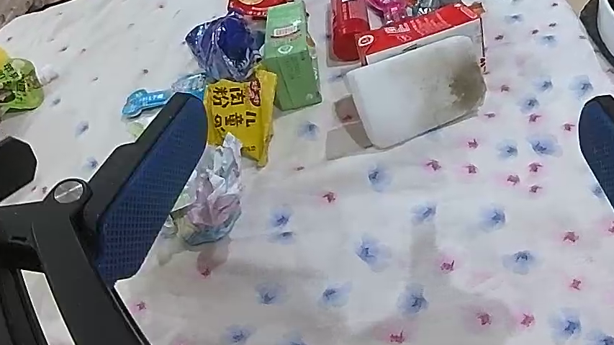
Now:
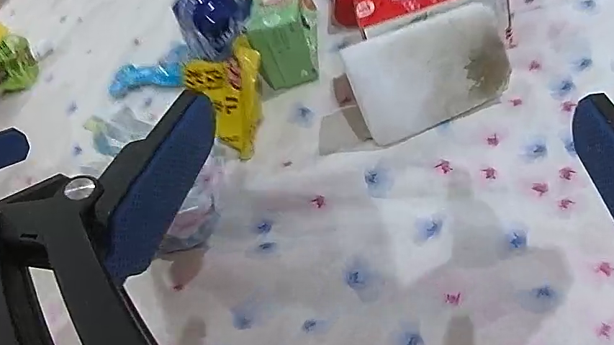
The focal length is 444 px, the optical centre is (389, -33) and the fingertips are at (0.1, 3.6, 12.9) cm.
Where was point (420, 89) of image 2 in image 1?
[413, 102]
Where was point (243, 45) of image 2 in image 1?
[262, 69]
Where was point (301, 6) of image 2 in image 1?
[306, 41]
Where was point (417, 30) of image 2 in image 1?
[409, 57]
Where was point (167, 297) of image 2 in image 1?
[196, 283]
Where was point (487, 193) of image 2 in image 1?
[470, 184]
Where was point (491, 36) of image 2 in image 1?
[470, 62]
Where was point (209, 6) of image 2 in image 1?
[230, 35]
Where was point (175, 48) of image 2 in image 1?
[185, 76]
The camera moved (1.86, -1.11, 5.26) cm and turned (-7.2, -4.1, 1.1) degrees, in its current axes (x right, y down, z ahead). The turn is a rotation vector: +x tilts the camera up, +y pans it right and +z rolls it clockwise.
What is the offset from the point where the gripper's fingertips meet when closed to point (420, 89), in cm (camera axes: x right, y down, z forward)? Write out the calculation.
In image 1: (413, 102)
Lens distortion: small
Without the rotation = (413, 102) rotated by (7.2, 4.1, -1.1) degrees = (446, 43)
Parallax in y = 43 - 89 = -46 px
Pixels from centre = 43 - (-33) = 76 px
Depth = (focal length * move down - pixels from centre * move ahead) / parallax = (444 * (-1.11) - 76 * 5.26) / (-46) = (-492.84 - 399.76) / (-46) = -892.6 / (-46) = 19.4 cm
Right of the camera ≈ 1.4 cm
Down from the camera ≈ 5.5 cm
Offset = (right, down, depth) - fingertips = (1.4, 5.5, 19.4) - (0.1, 3.6, 12.9) = (1.3, 1.9, 6.5) cm
Would closing now pinch that exact spot? no
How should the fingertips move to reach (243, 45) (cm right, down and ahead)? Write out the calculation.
In image 1: (262, 69)
Lens distortion: small
Without the rotation = (262, 69) rotated by (7.2, 4.1, -1.1) degrees = (299, 12)
Parallax in x = 299 - 243 = 56 px
Pixels from centre = 299 - 389 = -90 px
Depth = (focal length * move right - pixels from centre * move ahead) / parallax = (444 * 1.86 - (-90) * 5.26) / 56 = (825.84 - (-473.4)) / 56 = 1299.24 / 56 = 23.2 cm
Right of the camera ≈ -8.0 cm
Down from the camera ≈ 4.3 cm
Offset = (right, down, depth) - fingertips = (-8.0, 4.3, 23.2) - (0.1, 3.6, 12.9) = (-8.1, 0.7, 10.3) cm
Would closing now pinch that exact spot? no
